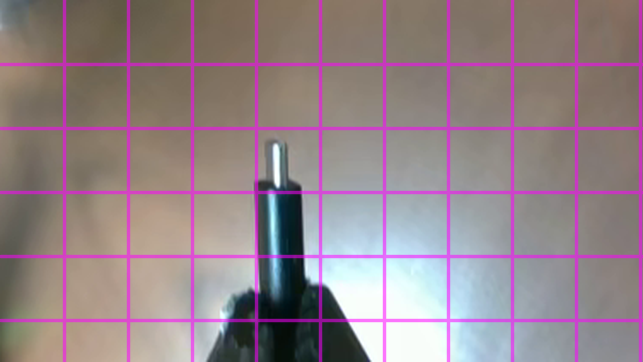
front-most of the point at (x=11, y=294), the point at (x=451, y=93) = the point at (x=451, y=93)
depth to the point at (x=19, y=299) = 371 millimetres
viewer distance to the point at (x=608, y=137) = 213 millimetres
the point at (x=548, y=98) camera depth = 222 millimetres
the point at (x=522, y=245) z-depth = 226 millimetres
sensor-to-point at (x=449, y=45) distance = 239 millimetres
